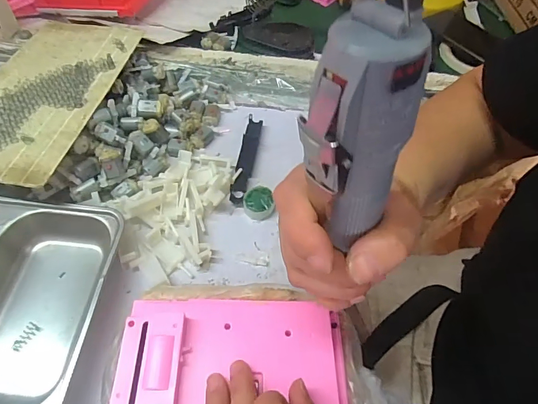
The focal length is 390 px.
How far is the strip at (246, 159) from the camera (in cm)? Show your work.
Edges: (256, 121), (235, 205)
Real span ≈ 10.0 cm
Apparent span = √((256 - 235)² + (205 - 121)²) = 87 px
Depth = focal length · real span / apparent span = 390 · 10.0 / 87 = 44.8 cm
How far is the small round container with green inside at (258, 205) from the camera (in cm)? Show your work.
Edges: (258, 185), (258, 221)
Real span ≈ 3.8 cm
Apparent span = 221 - 185 = 36 px
Depth = focal length · real span / apparent span = 390 · 3.8 / 36 = 41.2 cm
